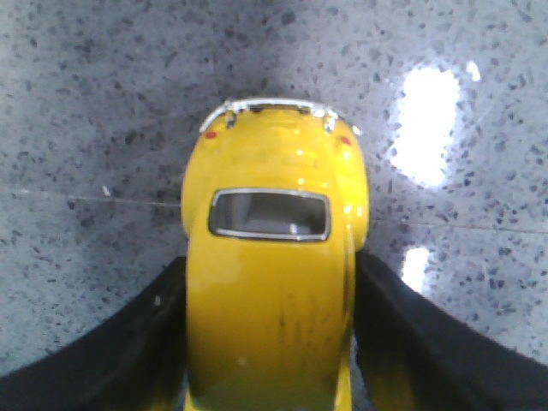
**If something struck the bright glare strip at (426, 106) on its left as seen in the photo, would the bright glare strip move toward the edge or the middle of the frame?
A. the edge
B. the middle**
A

**From which side of the photo should a sideways-moving cover start so that the bright glare strip stays visible longer than the yellow beetle, left or right?
A. left
B. right**
A

